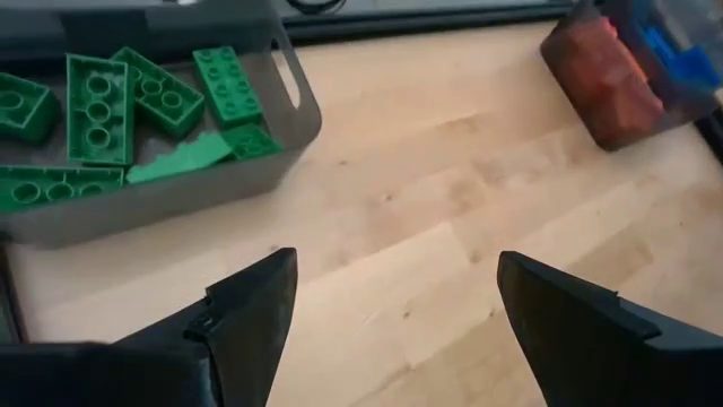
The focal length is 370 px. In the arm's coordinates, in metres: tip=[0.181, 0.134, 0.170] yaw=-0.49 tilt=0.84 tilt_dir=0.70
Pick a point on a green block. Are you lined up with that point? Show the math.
Green block: pixel (170, 101)
Going straight down, the gripper lands at: (283, 329)
Error right in the picture ≈ -0.102 m
Error up in the picture ≈ 0.152 m
Picture right, in the arm's axes = (cos(yaw), sin(yaw)) = (cos(-0.49), sin(-0.49)) = (0.882, -0.471)
Picture up, in the arm's axes = (-sin(yaw), cos(yaw)) = (0.471, 0.882)
Move = error right * picture right + error up * picture up = -0.102 * (0.882, -0.471) + 0.152 * (0.471, 0.882) = (-0.018, 0.182) m
Goal = tip + move = (0.181, 0.134) + (-0.018, 0.182) = (0.163, 0.316) m
Length of the move = sqrt((-0.018)^2 + 0.182^2) = 0.183 m
Lined up (within 0.02 m)? 0.183 >= 0.02, so no
